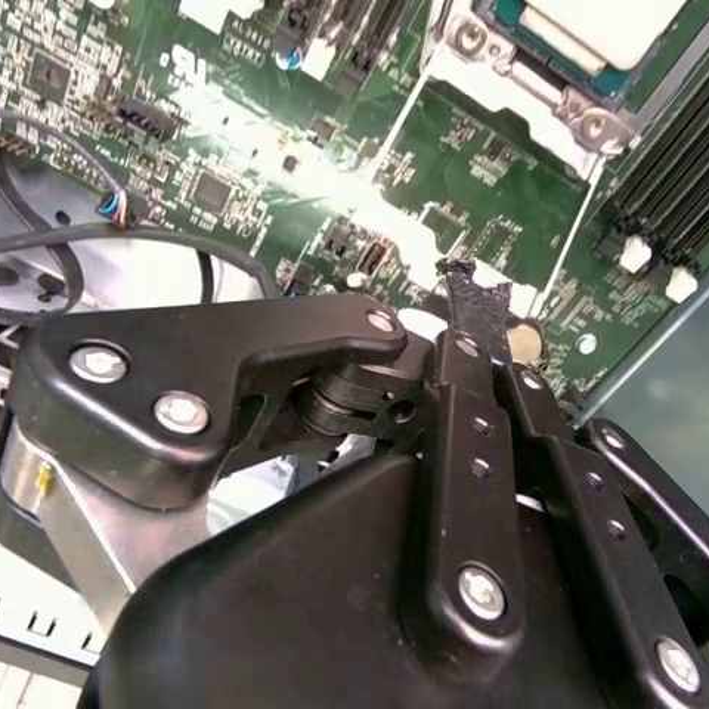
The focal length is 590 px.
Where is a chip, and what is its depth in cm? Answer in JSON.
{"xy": [49, 77], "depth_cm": 18.3}
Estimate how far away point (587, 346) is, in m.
0.226
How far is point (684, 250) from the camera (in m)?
0.199
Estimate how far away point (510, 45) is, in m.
0.170
